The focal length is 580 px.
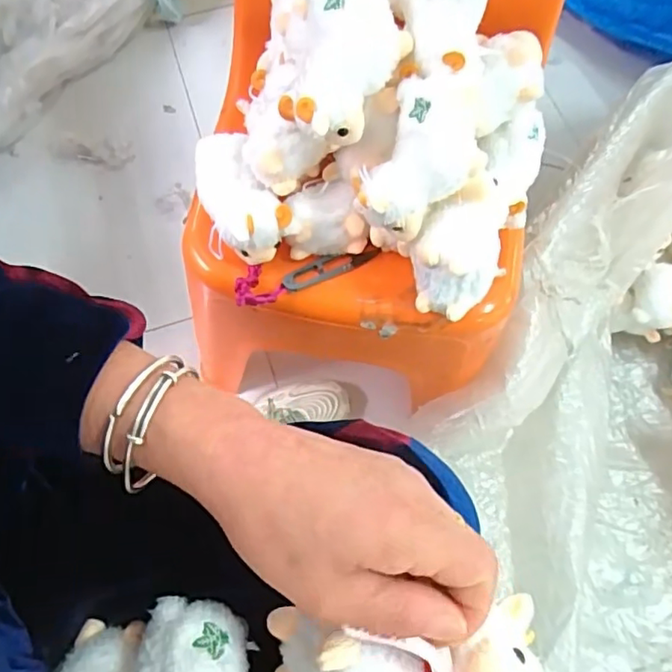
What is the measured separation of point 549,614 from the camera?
600 millimetres

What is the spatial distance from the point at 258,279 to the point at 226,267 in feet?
0.11

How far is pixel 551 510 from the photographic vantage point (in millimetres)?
647

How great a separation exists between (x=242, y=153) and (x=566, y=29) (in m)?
0.79

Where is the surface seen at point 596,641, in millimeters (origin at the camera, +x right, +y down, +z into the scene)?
(310, 366, 753)

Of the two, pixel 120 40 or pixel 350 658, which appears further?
pixel 120 40

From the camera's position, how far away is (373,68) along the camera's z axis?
42.6cm

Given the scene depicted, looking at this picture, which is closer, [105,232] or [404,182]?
[404,182]

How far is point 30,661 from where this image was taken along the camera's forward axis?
12.86 inches

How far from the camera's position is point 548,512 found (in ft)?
2.13

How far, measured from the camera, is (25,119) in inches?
36.49

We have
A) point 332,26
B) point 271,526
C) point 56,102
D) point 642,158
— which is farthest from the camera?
point 56,102

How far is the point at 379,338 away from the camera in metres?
0.56

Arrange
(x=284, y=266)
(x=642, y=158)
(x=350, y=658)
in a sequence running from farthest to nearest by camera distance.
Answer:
(x=642, y=158)
(x=284, y=266)
(x=350, y=658)

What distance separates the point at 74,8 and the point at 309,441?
0.91 meters

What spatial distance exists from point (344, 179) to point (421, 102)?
10.5 cm

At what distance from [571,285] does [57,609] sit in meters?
0.57

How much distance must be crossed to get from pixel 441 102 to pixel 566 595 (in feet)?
1.57

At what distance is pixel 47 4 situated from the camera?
0.84 m

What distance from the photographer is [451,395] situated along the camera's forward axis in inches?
26.30

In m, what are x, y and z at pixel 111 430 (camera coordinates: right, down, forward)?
(-0.106, 0.044, 0.268)

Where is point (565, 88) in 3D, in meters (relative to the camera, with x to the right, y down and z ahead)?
(0.404, -0.442, 1.048)

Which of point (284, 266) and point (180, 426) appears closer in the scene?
point (180, 426)
